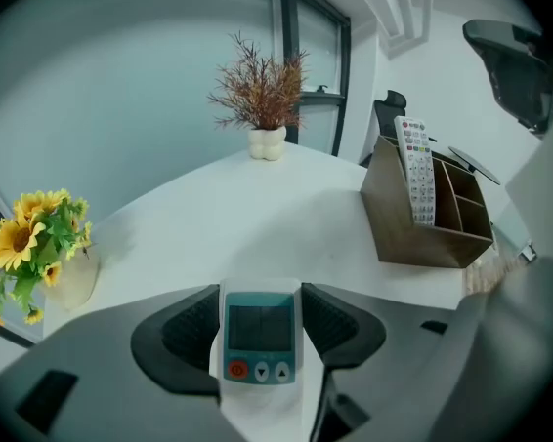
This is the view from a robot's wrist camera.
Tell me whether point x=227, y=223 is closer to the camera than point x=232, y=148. Yes.
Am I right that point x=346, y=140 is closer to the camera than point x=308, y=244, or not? No.
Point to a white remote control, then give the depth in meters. x=260, y=335, 0.09m
